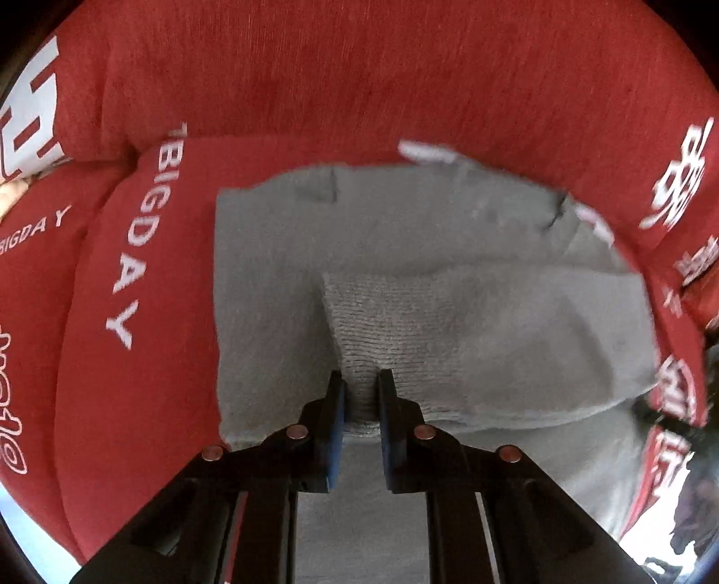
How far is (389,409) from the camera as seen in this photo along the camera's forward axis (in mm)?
91

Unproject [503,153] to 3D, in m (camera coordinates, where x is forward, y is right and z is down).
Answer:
(0.197, 0.128, -0.136)

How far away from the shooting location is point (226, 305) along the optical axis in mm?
137

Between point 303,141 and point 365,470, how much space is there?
238 millimetres

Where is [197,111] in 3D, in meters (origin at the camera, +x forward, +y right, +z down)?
(0.156, -0.135, -0.161)

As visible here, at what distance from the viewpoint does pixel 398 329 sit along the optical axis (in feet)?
0.479

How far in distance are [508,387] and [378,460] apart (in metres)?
0.088

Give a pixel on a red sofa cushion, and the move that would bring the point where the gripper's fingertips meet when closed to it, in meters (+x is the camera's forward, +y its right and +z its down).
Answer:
(135,279), offset (0.021, -0.163, -0.054)

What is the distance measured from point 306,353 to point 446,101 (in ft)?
0.637

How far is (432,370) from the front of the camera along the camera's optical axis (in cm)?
14.1

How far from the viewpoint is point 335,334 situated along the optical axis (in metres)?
0.135

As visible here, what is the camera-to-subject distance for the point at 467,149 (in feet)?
0.668

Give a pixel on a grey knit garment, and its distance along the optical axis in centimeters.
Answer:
[405, 279], 16.4 centimeters

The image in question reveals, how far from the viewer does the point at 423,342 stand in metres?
0.146

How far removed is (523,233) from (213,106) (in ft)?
0.919

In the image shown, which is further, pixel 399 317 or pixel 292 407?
pixel 399 317

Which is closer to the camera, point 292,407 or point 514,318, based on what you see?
point 292,407

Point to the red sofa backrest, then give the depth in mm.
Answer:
[360,68], 133 mm

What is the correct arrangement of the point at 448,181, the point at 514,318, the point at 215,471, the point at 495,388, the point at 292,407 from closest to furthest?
the point at 215,471 → the point at 292,407 → the point at 495,388 → the point at 514,318 → the point at 448,181

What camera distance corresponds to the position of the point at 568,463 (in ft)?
0.469
